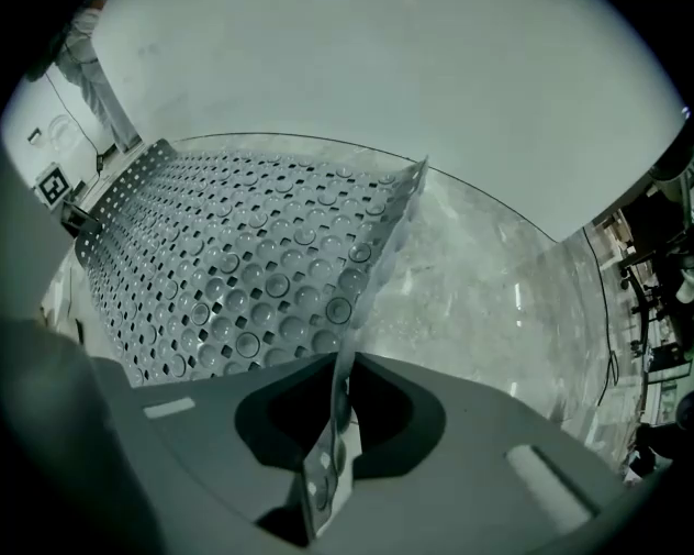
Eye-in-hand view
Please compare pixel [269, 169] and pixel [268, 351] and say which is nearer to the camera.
pixel [268, 351]

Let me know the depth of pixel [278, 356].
11.7 cm

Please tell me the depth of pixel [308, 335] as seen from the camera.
12.4 cm

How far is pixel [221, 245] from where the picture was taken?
14.6 cm

